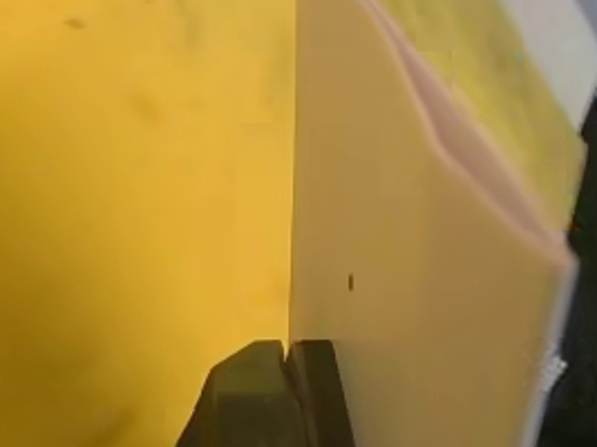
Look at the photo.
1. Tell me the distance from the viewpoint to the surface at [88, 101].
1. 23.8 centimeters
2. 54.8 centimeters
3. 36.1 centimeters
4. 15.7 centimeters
4
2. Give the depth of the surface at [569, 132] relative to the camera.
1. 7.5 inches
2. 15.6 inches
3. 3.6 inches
2
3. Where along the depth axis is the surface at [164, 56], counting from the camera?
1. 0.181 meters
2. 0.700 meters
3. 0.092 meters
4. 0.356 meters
1
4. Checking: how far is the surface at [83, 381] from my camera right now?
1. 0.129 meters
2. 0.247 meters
1
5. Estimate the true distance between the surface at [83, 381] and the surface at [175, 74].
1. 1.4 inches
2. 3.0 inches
2
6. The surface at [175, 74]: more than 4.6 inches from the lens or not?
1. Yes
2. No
1
